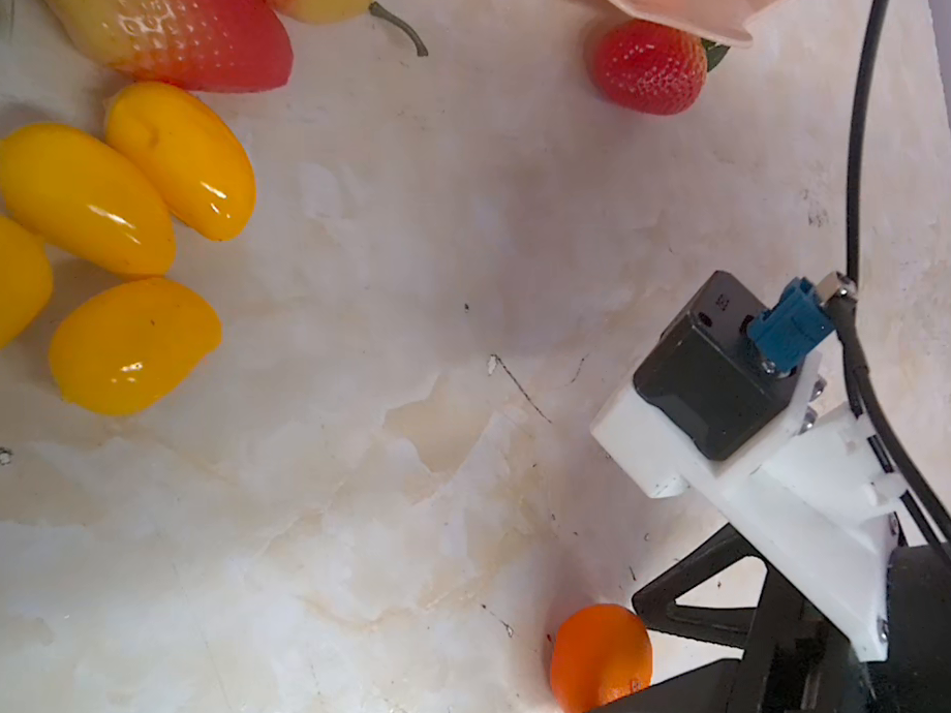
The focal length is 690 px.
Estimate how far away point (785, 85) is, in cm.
41.9
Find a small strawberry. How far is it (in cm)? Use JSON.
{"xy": [647, 66], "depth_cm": 29.5}
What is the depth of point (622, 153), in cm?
31.4
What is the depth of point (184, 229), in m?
0.190
